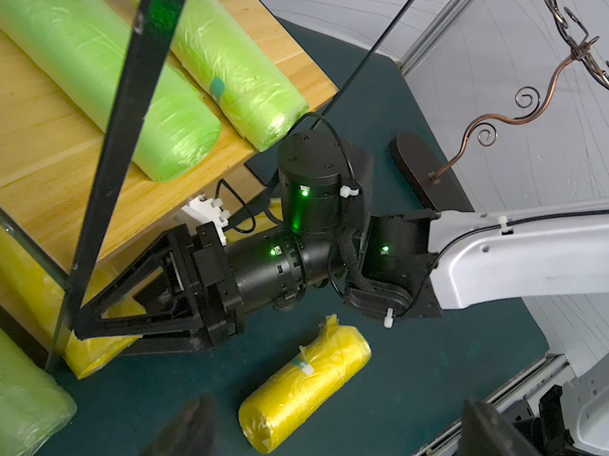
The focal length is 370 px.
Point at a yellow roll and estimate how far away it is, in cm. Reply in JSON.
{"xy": [277, 408], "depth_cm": 32.2}
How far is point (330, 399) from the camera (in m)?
0.403
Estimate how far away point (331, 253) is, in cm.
27.0
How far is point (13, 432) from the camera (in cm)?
22.2
